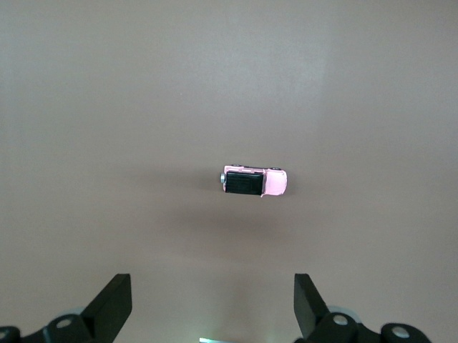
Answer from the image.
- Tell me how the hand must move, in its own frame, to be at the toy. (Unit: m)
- 0.025 meters right, then 0.021 meters up, then 0.378 meters forward
